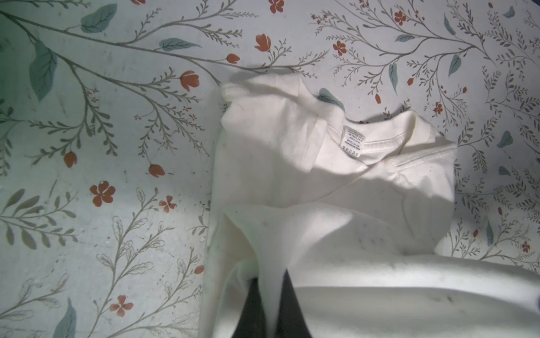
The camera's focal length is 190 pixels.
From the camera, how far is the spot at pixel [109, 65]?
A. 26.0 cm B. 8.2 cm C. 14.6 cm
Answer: C.
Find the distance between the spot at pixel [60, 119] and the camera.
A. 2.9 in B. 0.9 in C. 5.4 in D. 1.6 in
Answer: C.
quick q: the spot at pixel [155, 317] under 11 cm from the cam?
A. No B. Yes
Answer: A.
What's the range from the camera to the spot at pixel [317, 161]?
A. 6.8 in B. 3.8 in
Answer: A.
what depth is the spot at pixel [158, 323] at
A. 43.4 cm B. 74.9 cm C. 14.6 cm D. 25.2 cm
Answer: C.
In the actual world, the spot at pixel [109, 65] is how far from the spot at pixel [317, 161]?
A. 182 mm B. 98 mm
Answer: A.
